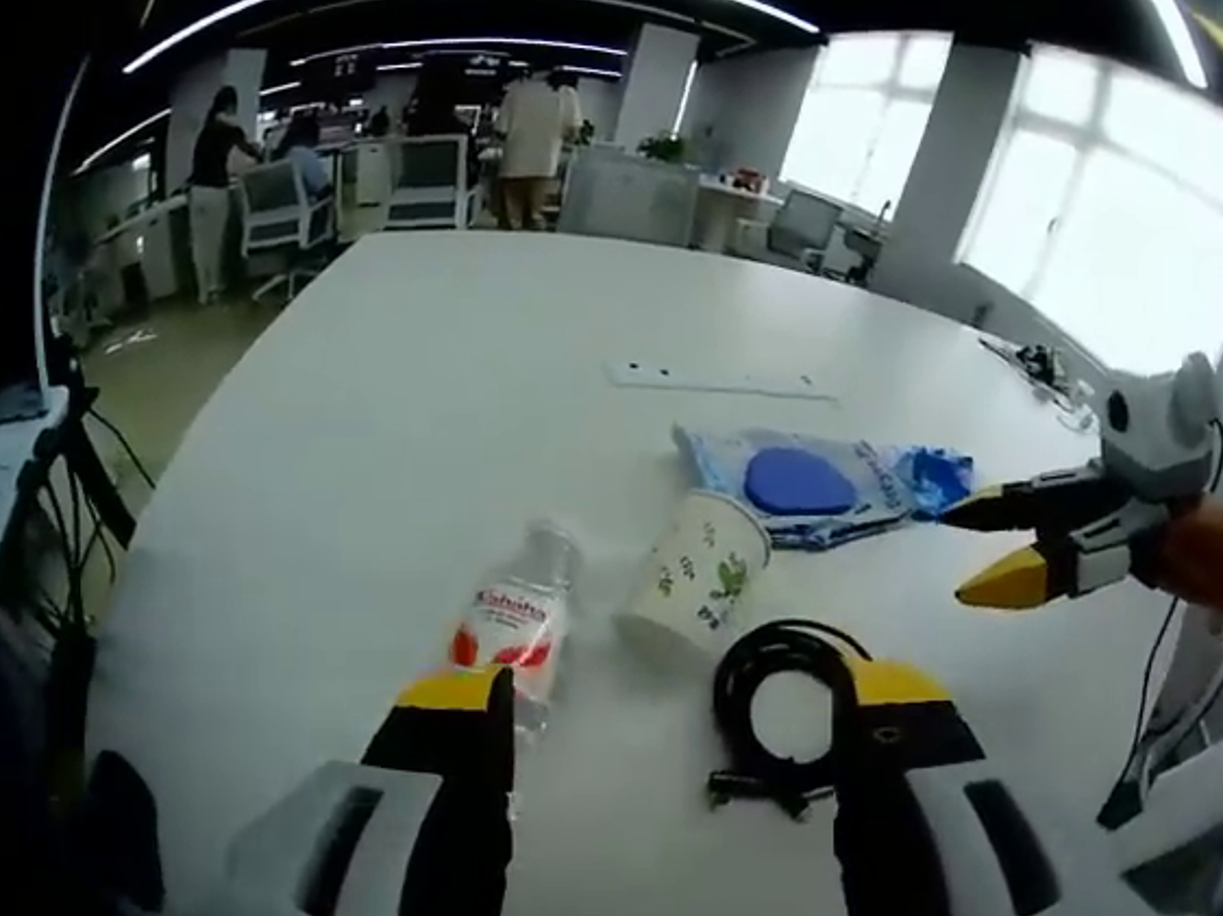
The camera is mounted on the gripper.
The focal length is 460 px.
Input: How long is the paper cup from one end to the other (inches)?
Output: 3.5 inches
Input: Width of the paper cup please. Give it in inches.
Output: 2.0 inches
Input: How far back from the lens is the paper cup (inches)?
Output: 8.9 inches
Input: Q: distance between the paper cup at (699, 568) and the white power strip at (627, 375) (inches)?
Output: 11.4 inches
